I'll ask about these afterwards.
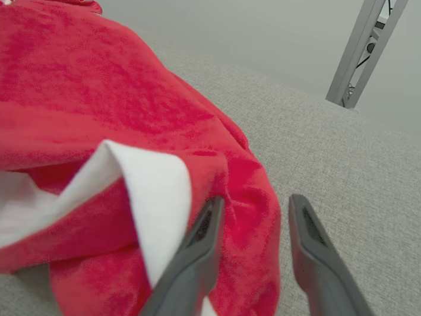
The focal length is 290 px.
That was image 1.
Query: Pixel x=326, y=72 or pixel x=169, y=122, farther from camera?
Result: pixel x=326, y=72
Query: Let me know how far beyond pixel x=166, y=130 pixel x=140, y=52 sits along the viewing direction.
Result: 2.5 centimetres
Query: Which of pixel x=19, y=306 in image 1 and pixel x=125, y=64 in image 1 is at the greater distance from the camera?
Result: pixel x=125, y=64 in image 1
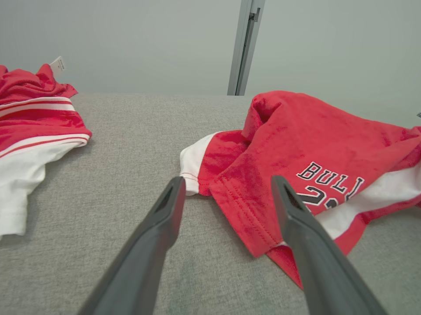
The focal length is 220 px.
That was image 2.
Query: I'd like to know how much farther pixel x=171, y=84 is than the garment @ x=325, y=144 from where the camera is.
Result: 47.8 centimetres
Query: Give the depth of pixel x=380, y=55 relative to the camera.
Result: 73.0 centimetres
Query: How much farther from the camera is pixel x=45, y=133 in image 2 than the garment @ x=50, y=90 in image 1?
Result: 4.3 centimetres
